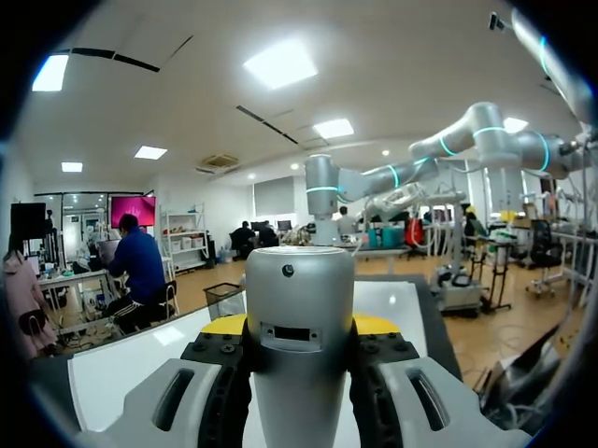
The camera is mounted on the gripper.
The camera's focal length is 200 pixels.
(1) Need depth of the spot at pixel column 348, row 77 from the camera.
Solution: 1.76 m
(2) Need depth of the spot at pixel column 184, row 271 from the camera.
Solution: 4.22 m
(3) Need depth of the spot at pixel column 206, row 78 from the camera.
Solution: 1.48 m
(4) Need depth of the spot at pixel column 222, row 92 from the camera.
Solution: 1.81 m
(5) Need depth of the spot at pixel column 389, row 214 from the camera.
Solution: 1.65 m
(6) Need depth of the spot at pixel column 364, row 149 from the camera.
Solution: 3.99 m
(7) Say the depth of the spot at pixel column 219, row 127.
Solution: 2.63 m
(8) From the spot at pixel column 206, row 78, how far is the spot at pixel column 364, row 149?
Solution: 3.48 m
